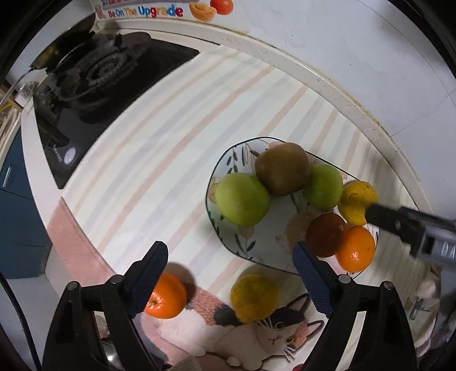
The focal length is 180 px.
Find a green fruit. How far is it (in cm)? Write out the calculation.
Position in the image: (241, 197)
Endpoints: (221, 179), (261, 219)
Size in the image = sqrt((261 - 221)^2 + (219 - 179)^2) = 57 px
Actual size: about 5.7 cm
Distance from the camera = focal length * actual size / size in the image = 180 * 5.7 / 57 = 18.0 cm
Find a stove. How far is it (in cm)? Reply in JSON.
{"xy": [107, 72], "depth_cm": 24.8}
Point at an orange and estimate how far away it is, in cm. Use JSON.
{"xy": [168, 298], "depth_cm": 15.8}
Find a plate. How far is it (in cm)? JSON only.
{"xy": [265, 244], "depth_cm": 20.9}
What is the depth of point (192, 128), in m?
0.25
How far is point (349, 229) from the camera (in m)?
0.20
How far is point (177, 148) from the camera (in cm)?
24.1
